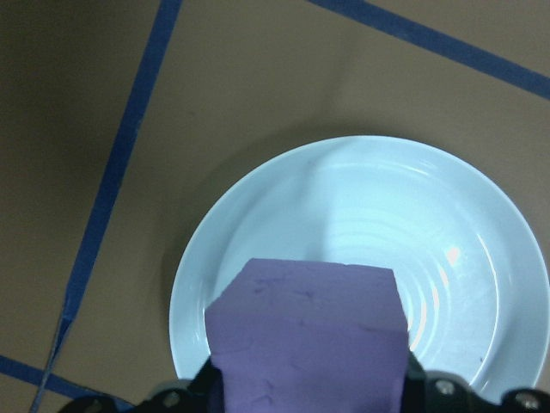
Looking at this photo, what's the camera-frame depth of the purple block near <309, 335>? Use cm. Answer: 11.5 centimetres
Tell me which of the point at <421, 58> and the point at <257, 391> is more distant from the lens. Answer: The point at <421, 58>
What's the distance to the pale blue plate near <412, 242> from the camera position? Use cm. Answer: 21.0 centimetres
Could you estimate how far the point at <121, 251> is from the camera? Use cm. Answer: 21.4 centimetres
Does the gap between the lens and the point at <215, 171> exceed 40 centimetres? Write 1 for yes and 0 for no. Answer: 0
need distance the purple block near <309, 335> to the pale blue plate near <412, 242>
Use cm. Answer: 11.4 centimetres
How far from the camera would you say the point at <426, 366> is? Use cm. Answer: 21.9 centimetres
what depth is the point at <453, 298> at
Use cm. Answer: 21.3 centimetres
